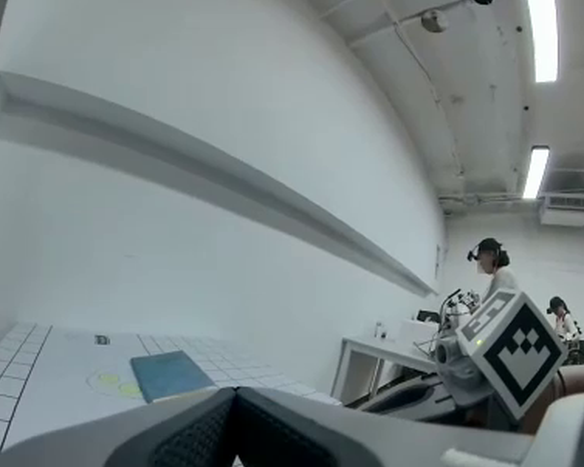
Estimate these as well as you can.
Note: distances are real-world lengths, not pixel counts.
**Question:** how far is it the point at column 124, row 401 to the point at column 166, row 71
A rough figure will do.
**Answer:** 97 cm

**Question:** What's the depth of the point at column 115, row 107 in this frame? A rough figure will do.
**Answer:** 57 cm

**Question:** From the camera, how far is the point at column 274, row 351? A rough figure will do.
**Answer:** 117 cm

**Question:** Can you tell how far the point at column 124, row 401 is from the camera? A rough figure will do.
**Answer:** 28 cm

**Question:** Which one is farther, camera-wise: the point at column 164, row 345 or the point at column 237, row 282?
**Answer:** the point at column 237, row 282

